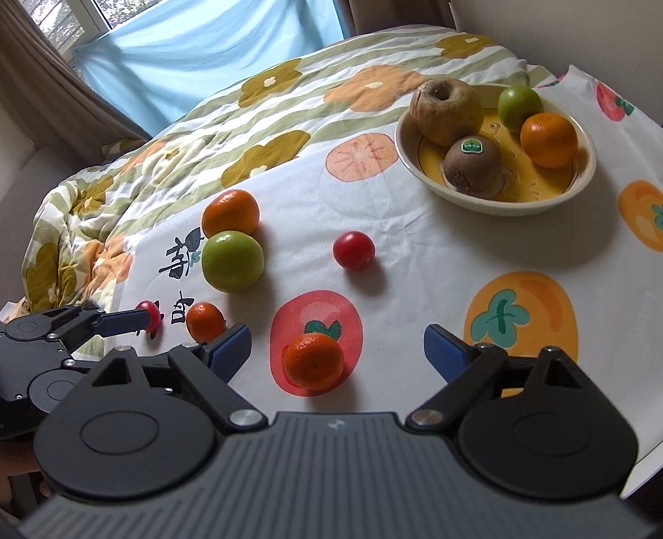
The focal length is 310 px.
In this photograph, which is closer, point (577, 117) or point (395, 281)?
point (395, 281)

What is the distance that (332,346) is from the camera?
19.6cm

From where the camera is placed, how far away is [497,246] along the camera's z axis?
0.732 ft

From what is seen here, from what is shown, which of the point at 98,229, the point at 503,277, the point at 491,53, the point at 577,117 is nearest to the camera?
the point at 503,277

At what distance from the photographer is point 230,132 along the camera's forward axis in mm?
936

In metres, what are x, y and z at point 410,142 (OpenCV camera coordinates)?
(0.077, -0.114, 0.293)

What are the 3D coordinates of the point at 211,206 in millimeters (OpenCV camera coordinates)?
(-124, -48, 292)

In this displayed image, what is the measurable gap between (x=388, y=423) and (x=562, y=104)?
43.6 centimetres

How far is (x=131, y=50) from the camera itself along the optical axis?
104.9cm

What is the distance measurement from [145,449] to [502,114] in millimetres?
352

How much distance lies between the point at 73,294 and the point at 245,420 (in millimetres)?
1056

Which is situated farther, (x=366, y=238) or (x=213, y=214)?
(x=213, y=214)

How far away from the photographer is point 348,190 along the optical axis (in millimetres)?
311

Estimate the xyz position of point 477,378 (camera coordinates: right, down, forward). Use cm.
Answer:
(3.8, 3.3, 7.1)

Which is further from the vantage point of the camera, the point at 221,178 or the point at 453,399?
the point at 221,178

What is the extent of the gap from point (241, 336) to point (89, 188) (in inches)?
57.05

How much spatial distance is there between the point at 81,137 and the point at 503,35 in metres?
2.118

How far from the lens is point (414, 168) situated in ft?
0.814

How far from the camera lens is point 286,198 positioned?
1.102 ft

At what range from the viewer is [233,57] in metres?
1.268

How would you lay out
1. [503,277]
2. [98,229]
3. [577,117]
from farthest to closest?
1. [98,229]
2. [577,117]
3. [503,277]

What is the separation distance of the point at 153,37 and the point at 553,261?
174.8cm

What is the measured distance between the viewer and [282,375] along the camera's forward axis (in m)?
0.221
